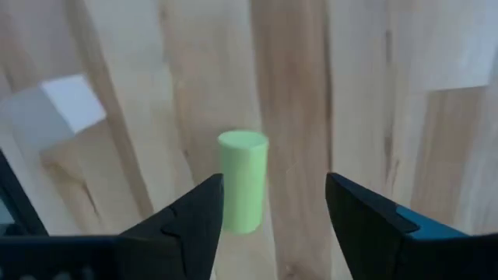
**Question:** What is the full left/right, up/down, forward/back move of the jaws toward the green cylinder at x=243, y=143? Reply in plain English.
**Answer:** In the tool frame, the green cylinder at x=243, y=143 is offset from the fingertips by 16 mm left, 3 mm up and 41 mm forward.

